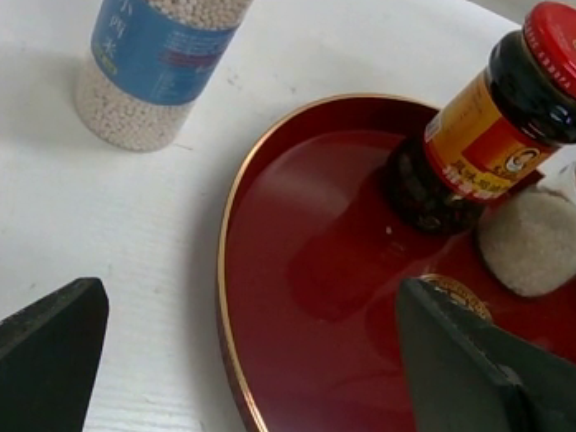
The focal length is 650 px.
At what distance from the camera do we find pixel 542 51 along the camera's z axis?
298mm

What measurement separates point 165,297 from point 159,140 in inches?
3.30

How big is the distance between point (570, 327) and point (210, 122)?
260mm

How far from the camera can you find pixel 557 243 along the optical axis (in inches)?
14.46

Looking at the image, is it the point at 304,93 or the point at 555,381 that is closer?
the point at 555,381

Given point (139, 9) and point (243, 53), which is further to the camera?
point (243, 53)

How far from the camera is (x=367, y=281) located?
353 mm

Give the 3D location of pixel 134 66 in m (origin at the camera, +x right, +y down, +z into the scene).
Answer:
(-0.068, -0.066, 0.282)

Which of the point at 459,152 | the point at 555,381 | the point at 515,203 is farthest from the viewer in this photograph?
the point at 515,203

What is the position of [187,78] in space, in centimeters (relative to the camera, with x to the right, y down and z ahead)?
(-4.6, -6.3, 29.1)

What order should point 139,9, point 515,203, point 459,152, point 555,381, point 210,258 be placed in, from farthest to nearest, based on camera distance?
point 515,203 > point 459,152 > point 210,258 > point 139,9 > point 555,381

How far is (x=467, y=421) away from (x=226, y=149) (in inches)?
10.91

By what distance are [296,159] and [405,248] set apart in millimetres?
83

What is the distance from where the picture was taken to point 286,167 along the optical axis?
36.7cm

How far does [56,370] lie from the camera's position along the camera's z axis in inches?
4.61

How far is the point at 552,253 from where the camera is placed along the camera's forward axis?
37.2 cm

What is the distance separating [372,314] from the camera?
34.3cm

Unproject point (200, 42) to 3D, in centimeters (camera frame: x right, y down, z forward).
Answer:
(-3.7, -7.4, 27.3)

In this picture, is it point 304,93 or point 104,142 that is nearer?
point 104,142

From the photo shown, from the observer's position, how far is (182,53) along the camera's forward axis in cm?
27.5

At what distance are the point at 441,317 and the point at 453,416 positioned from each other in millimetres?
18

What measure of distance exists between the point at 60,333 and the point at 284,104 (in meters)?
0.30

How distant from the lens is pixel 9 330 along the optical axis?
10.6cm
